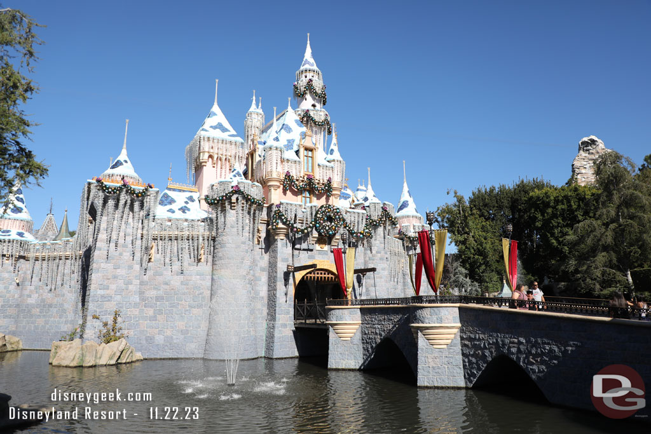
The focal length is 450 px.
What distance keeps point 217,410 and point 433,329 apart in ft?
29.0

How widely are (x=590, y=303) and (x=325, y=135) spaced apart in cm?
2603

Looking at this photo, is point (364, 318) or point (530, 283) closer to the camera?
point (364, 318)

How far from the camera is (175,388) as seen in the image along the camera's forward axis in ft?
59.8

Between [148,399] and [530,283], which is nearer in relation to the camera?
[148,399]

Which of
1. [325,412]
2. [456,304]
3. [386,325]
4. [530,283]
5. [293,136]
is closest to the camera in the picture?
[325,412]

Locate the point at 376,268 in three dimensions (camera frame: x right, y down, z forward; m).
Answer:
(3.42, 3.44, 30.25)

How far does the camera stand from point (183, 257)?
2727 cm

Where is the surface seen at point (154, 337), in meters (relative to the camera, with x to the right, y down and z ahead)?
(-9.83, 6.92, 26.09)

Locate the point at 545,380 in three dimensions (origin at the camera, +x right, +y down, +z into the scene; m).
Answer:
(7.34, 5.46, 15.16)

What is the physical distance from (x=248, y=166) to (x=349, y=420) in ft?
80.3

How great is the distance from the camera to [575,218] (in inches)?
1537

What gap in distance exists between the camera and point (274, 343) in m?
26.9

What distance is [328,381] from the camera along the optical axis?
66.8 ft

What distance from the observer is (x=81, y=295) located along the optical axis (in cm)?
2862

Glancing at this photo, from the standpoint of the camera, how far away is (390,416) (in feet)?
48.5

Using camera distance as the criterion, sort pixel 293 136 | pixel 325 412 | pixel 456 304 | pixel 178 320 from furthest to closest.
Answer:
pixel 293 136
pixel 178 320
pixel 456 304
pixel 325 412

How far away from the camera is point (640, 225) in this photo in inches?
1061

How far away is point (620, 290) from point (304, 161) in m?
22.5

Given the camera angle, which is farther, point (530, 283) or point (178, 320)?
point (530, 283)

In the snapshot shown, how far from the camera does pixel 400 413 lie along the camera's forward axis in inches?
593

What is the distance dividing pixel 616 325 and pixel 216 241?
20786 mm

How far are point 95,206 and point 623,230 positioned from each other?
102ft
